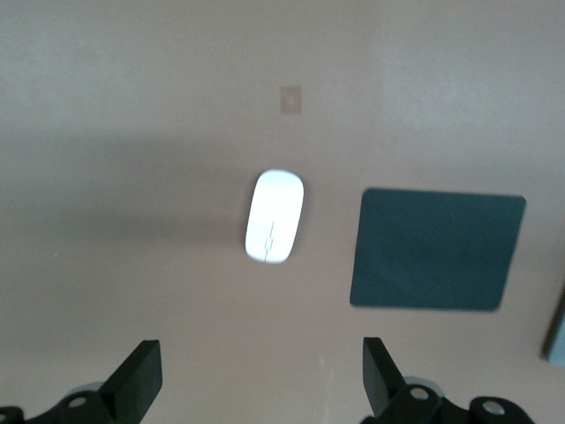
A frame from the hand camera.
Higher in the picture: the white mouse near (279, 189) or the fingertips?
the white mouse near (279, 189)
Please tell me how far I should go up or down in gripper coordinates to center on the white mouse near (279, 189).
up by 7.2cm
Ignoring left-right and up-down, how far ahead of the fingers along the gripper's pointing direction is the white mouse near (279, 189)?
~24.4cm
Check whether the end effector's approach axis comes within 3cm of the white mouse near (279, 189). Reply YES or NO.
NO
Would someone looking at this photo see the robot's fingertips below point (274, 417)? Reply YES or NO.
NO
